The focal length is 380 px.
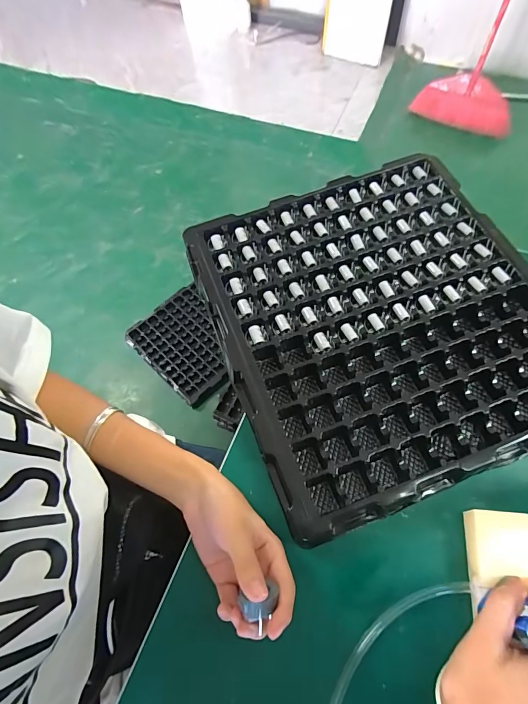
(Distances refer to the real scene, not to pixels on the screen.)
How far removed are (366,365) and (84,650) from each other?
0.373 m

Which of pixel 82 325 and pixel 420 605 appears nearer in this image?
pixel 420 605

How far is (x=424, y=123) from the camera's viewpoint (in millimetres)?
1912

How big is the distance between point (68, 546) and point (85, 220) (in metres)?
1.731

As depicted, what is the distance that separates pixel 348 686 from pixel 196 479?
0.213m

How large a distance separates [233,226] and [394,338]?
25.0 cm

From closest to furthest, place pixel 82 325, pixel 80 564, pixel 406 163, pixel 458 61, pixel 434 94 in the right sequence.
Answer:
pixel 80 564
pixel 406 163
pixel 82 325
pixel 434 94
pixel 458 61

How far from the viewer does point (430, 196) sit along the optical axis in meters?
0.503

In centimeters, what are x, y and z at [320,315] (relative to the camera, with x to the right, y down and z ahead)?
(6.6, -4.0, 43.6)

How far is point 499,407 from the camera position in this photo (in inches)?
14.12

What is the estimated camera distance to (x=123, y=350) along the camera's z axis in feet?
4.348

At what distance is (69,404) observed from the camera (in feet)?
1.245

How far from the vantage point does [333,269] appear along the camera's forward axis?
0.459m

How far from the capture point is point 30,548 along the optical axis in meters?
0.255

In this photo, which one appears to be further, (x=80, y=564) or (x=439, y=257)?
(x=439, y=257)

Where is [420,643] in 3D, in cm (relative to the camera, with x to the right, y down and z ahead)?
(13.0, 24.4, 29.1)

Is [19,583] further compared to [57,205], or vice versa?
[57,205]

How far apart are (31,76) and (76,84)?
21.9 centimetres

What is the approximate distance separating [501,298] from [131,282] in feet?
4.490

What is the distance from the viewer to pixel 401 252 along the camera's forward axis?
1.529 ft

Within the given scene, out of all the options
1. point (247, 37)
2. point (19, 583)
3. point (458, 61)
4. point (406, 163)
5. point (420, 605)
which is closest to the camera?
point (19, 583)

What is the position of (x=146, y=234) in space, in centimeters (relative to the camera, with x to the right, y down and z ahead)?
(-48.7, -48.5, 166.7)

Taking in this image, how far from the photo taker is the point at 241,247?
48.9 centimetres
